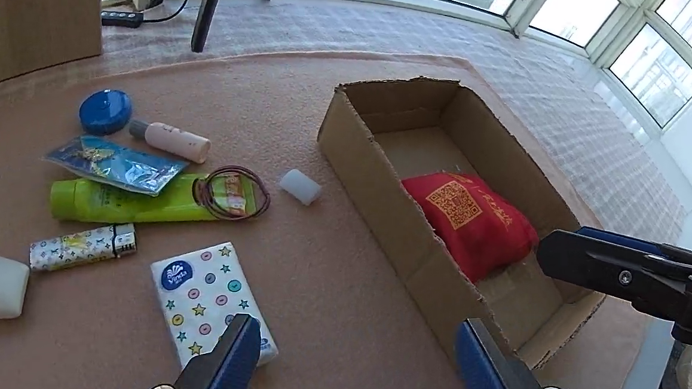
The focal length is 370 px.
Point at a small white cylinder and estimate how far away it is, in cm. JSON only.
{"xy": [299, 186], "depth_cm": 28.6}
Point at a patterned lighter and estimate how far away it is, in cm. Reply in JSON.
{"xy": [80, 248], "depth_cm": 19.2}
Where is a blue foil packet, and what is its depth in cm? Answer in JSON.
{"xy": [116, 168], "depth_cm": 22.0}
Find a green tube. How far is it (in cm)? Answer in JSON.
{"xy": [135, 201], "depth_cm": 22.2}
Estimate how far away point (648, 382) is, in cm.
33.3
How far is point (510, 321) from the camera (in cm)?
29.3
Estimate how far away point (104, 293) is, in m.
0.194
